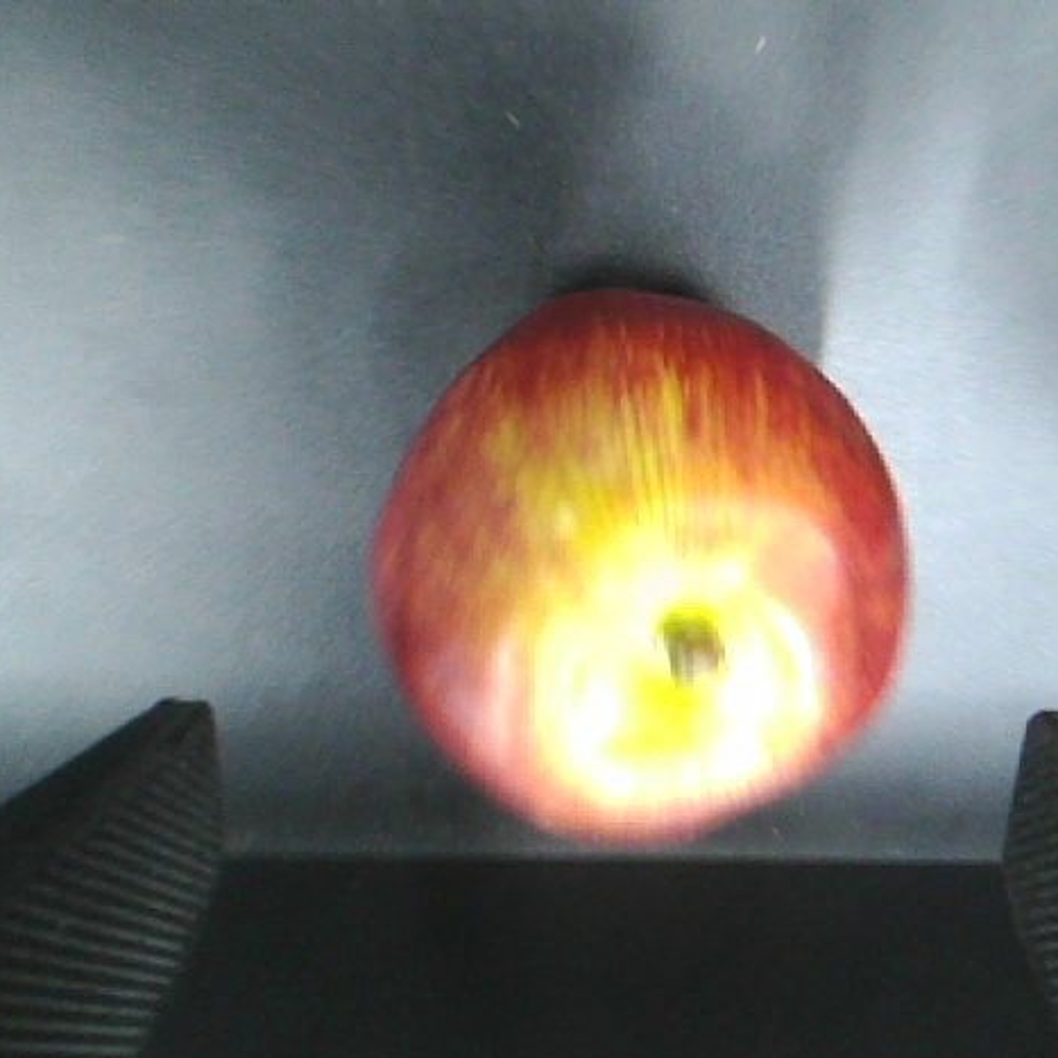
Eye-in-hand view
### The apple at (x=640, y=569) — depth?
around 0.128m

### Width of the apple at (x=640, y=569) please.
around 0.069m

